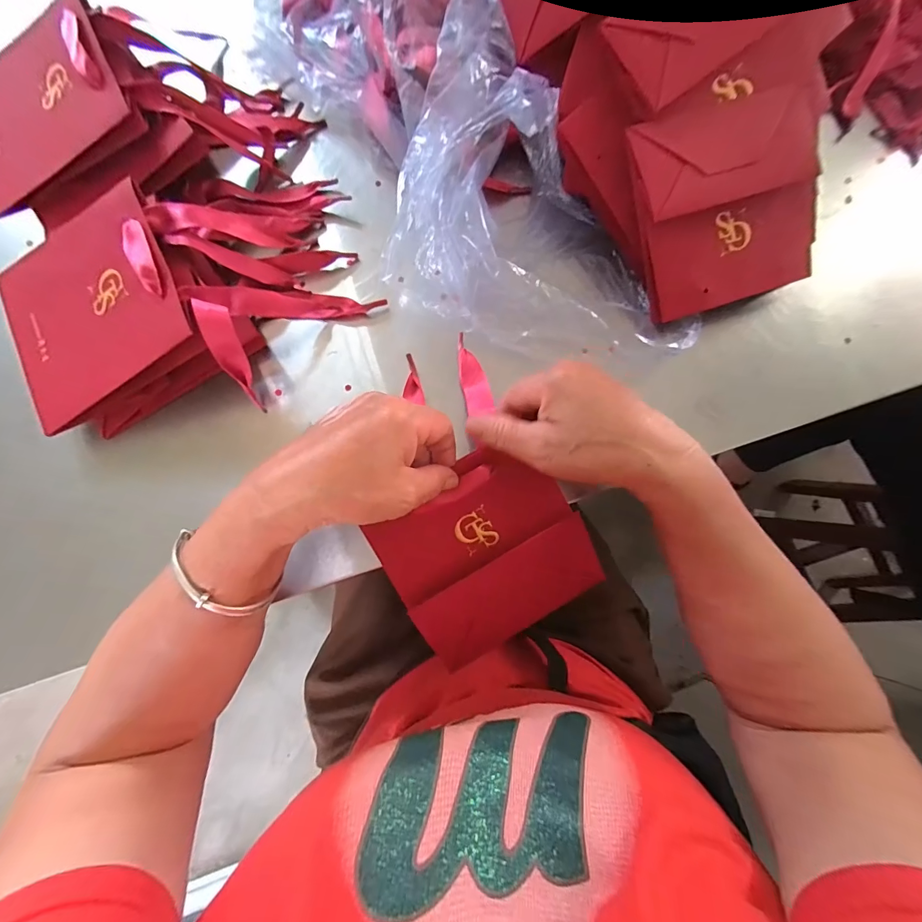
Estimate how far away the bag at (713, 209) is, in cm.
31.2
